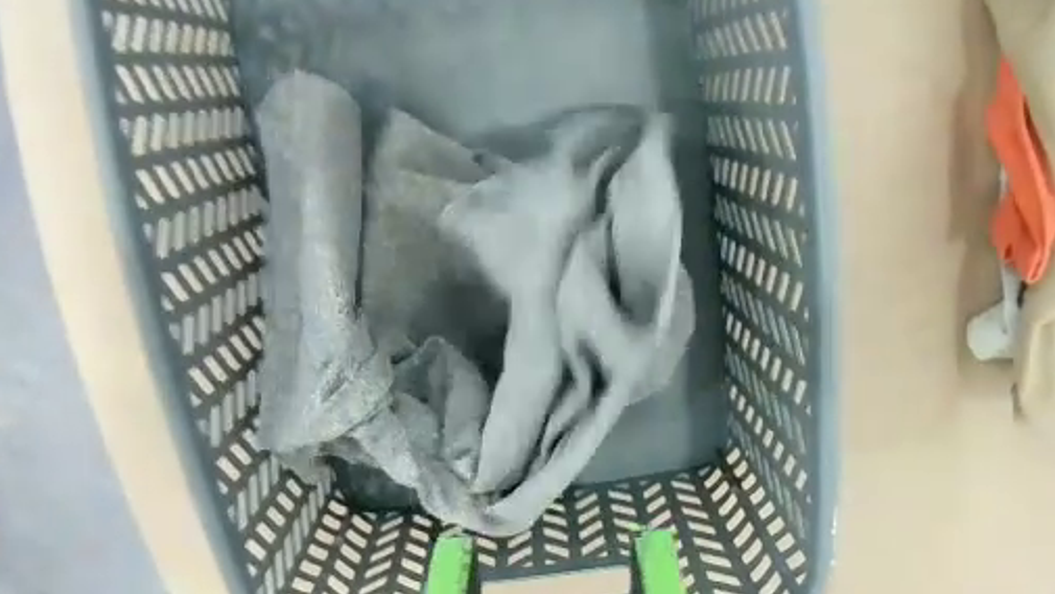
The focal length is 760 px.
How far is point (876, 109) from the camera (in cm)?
32.0
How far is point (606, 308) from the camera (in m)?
0.267
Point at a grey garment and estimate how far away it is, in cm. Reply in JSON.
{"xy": [535, 272], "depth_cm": 25.8}
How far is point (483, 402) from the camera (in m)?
0.284
